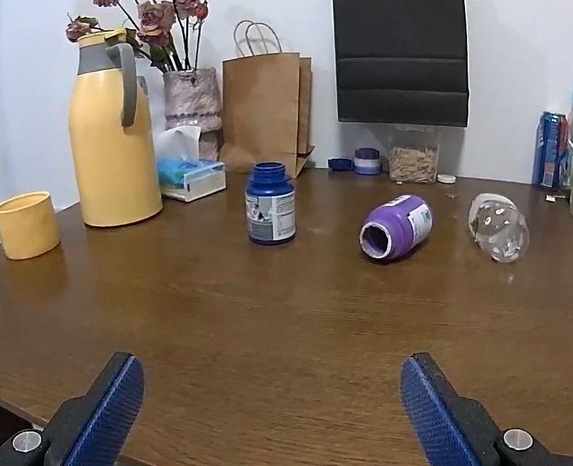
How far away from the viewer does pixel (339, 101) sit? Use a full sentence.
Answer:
The z-distance from the camera to pixel (339, 101) is 0.767 metres.
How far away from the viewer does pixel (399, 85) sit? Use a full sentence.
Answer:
The z-distance from the camera to pixel (399, 85) is 0.709 metres.
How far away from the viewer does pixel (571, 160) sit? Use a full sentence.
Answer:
The z-distance from the camera to pixel (571, 160) is 0.605 metres.
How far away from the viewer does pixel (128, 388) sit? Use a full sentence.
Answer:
The z-distance from the camera to pixel (128, 388) is 0.100 metres.
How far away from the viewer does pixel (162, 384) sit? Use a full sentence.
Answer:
The z-distance from the camera to pixel (162, 384) is 0.294 metres.
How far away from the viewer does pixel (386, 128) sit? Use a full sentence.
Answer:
The z-distance from the camera to pixel (386, 128) is 0.870 metres.
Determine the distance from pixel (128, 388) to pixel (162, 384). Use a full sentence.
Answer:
Between pixel (128, 388) and pixel (162, 384), the distance is 0.214 metres.
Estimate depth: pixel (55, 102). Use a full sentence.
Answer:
The picture puts pixel (55, 102) at a depth of 1.090 metres.
